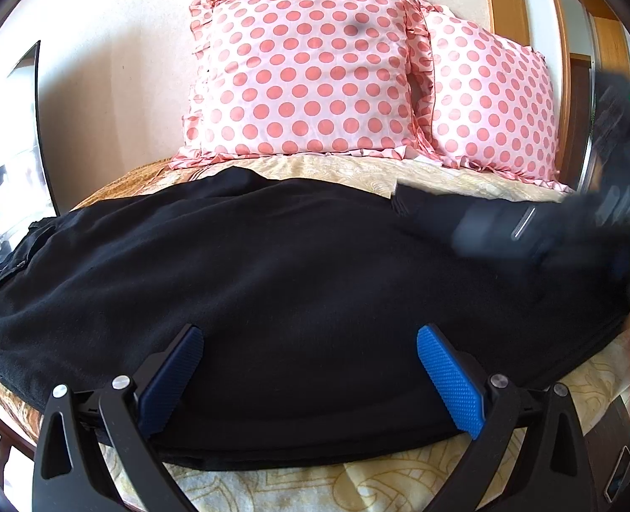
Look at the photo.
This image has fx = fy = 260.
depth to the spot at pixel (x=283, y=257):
5.8 in
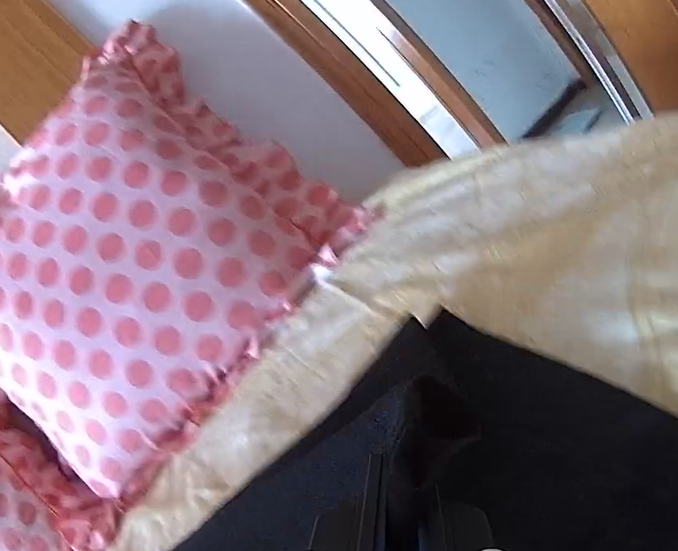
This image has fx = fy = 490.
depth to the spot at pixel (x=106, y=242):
17.4 in
